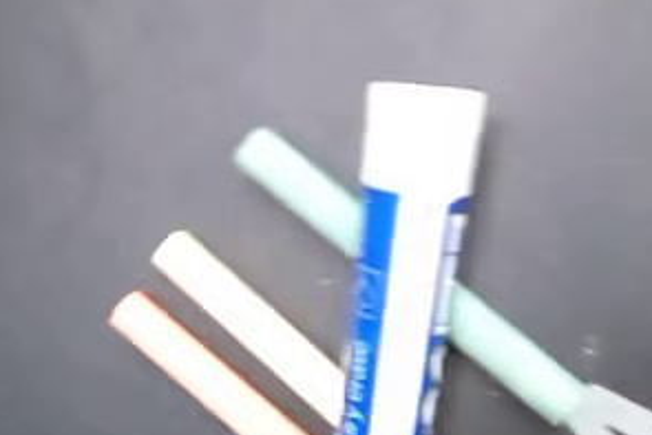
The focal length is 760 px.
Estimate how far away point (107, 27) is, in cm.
16.5
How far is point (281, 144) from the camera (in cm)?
15.2
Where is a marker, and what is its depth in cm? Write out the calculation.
Position in the image: (418, 129)
Edges: (347, 341), (442, 351)
Apparent size = √((442 − 347)² + (351 − 341)²) = 96 px
True size ≈ 1.7 cm
Distance from the camera = focal length × true size ÷ apparent size = 760 × 1.7 ÷ 96 = 13.5 cm
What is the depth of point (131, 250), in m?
0.17
